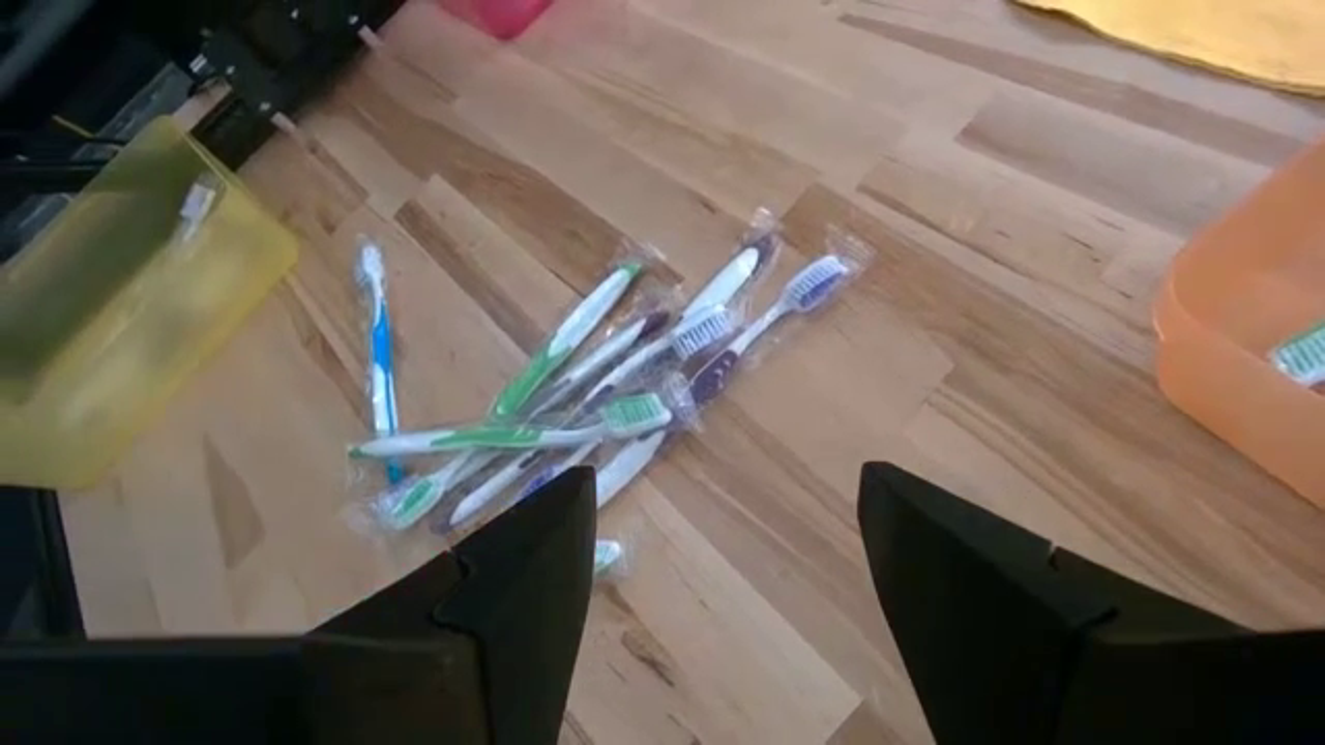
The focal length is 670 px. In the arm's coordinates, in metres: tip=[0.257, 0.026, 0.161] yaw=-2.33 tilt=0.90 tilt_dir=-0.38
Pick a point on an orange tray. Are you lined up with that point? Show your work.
Orange tray: pixel (1239, 301)
Going straight down, the gripper lands at: (901, 607)
Error right in the image ~ 0.137 m
Error up in the image ~ 0.103 m
Image right, in the arm's axes = (cos(yaw), sin(yaw)) = (cos(-2.33), sin(-2.33)) = (-0.688, -0.725)
Image up, in the arm's axes = (-sin(yaw), cos(yaw)) = (0.725, -0.688)
Move = error right * image right + error up * image up = 0.137 * (-0.688, -0.725) + 0.103 * (0.725, -0.688) = (-0.020, -0.170) m
New position = tip + move = (0.257, 0.026) + (-0.020, -0.170) = (0.237, -0.144) m
Distance to move = sqrt((-0.020)**2 + (-0.170)**2) = 0.171 m
Lined up (within 0.02 m)? 0.171 >= 0.02, so no
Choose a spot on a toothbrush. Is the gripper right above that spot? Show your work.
Toothbrush: pixel (369, 270)
Going straight down, the gripper lands at: (901, 607)
Error right in the image ~ -0.313 m
Error up in the image ~ 0.231 m
Image right, in the arm's axes = (cos(yaw), sin(yaw)) = (cos(-2.33), sin(-2.33)) = (-0.688, -0.725)
Image up, in the arm's axes = (-sin(yaw), cos(yaw)) = (0.725, -0.688)
Move = error right * image right + error up * image up = -0.313 * (-0.688, -0.725) + 0.231 * (0.725, -0.688) = (0.383, 0.068) m
New position = tip + move = (0.257, 0.026) + (0.383, 0.068) = (0.640, 0.094) m
Distance to move = sqrt(0.383**2 + 0.068**2) = 0.389 m
Lined up (within 0.02 m)? 0.389 >= 0.02, so no
